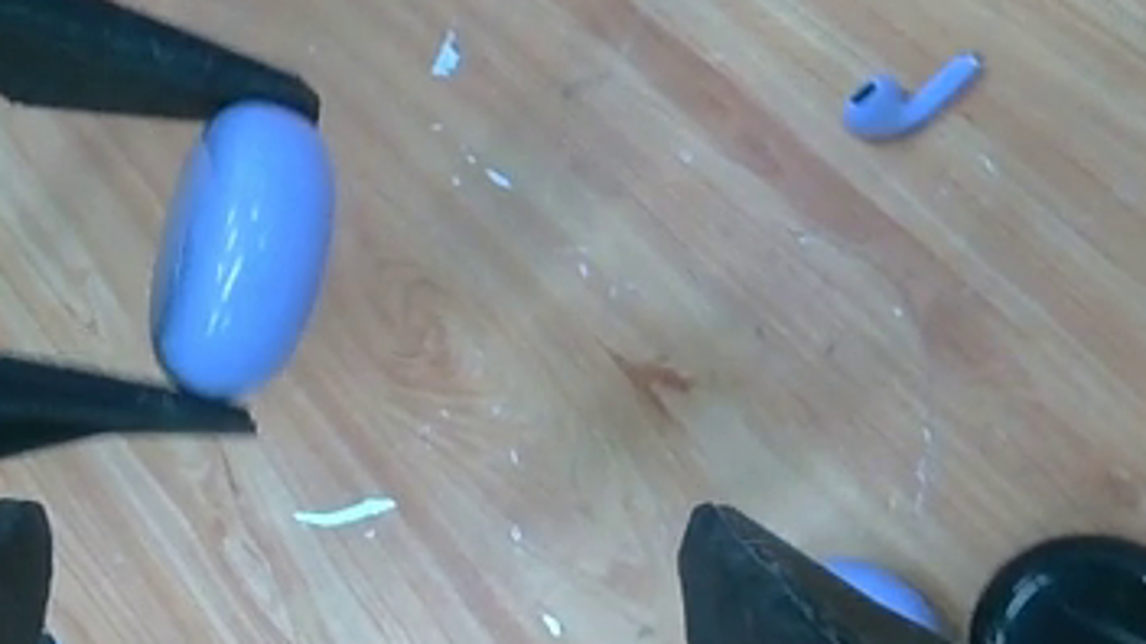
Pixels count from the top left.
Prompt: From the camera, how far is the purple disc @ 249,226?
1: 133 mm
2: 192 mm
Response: 2

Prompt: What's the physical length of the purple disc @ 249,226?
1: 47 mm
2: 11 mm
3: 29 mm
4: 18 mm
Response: 1

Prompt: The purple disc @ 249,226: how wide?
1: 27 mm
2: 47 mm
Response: 1

